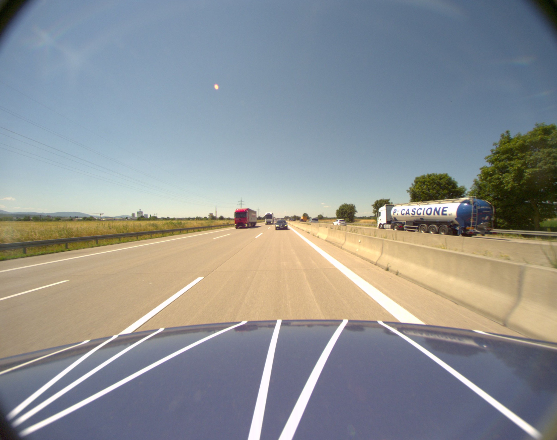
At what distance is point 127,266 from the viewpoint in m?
7.68

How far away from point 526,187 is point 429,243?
968 inches

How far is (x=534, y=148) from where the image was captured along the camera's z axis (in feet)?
62.2

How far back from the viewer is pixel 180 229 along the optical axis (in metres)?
25.9

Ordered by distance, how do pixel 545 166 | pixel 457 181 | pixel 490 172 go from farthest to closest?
pixel 457 181 > pixel 490 172 > pixel 545 166

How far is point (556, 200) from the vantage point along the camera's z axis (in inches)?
756

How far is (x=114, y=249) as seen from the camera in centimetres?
1286

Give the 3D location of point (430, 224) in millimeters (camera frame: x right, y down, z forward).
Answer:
(16308, 254, 21099)

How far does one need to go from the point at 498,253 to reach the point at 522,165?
979 inches

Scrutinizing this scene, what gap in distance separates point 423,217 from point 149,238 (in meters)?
28.9

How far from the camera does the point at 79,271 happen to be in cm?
706

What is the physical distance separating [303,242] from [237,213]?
26.5m

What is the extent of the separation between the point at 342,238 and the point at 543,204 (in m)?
26.6

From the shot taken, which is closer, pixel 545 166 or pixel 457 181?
pixel 545 166

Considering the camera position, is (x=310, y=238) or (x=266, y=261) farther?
(x=310, y=238)

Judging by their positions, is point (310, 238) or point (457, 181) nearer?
point (310, 238)

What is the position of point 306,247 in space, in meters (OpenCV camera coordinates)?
(1.52, 1.44, 11.16)

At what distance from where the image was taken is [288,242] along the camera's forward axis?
13809 millimetres

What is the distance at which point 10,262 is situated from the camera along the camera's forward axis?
9.26 m

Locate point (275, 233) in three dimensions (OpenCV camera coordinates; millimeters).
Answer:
(-446, 1296, 22579)

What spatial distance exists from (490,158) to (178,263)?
1288 inches

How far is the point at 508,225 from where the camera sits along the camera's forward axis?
47.2 ft

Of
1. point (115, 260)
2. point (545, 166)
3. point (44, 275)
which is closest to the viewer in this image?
point (44, 275)
